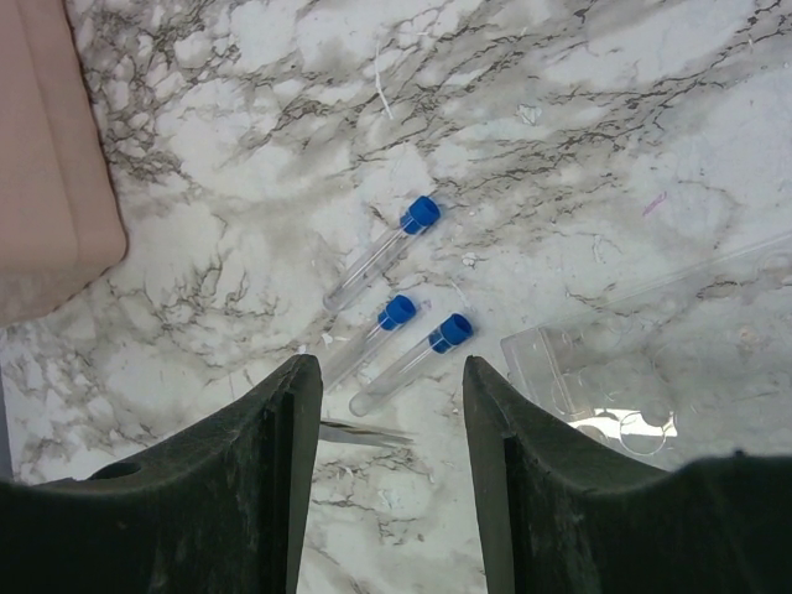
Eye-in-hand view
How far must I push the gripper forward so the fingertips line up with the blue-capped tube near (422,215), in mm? 111 millimetres
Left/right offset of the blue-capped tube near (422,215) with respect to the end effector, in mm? Right: 12 millimetres
